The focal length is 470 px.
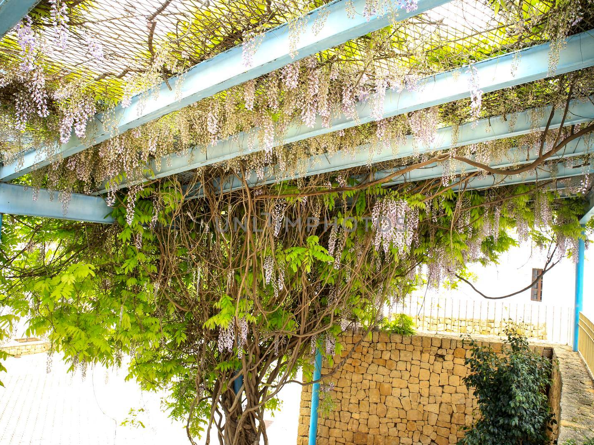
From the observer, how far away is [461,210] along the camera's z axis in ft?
15.4

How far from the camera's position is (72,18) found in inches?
76.6

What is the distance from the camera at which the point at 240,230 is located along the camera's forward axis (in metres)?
4.75

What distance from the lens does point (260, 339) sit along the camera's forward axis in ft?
17.3

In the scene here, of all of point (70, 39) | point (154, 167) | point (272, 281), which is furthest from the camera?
point (272, 281)

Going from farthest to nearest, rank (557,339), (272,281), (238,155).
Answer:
1. (557,339)
2. (272,281)
3. (238,155)

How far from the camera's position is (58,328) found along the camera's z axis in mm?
3941

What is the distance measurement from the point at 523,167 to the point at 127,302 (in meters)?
3.51

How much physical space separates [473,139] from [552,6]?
121cm

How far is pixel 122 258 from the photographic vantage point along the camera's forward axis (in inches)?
174

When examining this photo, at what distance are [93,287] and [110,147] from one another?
151 cm

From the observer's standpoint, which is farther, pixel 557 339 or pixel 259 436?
pixel 557 339

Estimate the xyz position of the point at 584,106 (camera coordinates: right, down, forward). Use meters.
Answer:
(1.66, -0.67, 2.69)

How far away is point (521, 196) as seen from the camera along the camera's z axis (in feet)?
14.7

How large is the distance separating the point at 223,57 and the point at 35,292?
282cm

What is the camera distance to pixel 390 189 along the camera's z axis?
4.52 metres

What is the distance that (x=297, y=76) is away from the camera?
2.50 metres

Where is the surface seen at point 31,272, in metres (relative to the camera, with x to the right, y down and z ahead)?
(-2.21, 0.41, 4.01)

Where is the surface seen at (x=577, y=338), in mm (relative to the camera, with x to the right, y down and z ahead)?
(3788, 1564, 6280)

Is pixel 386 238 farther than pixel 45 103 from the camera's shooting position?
Yes

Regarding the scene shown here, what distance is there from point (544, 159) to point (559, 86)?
1.59ft

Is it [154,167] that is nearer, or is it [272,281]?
[154,167]

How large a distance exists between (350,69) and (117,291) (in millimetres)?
3141
